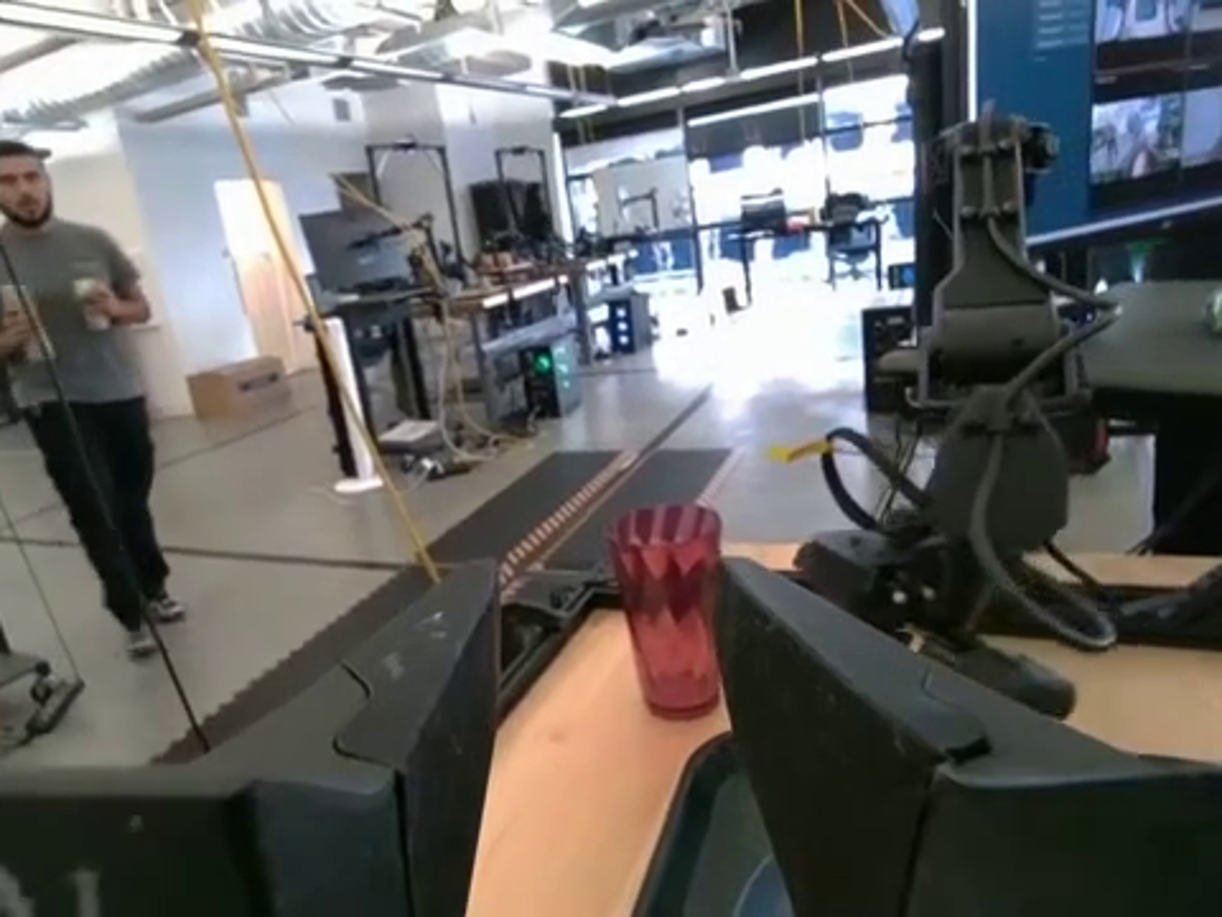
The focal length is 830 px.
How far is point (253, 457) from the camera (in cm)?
528.1
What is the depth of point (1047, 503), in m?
0.41
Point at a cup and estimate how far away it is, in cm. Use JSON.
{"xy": [665, 536], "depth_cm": 67.5}
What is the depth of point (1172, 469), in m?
0.88
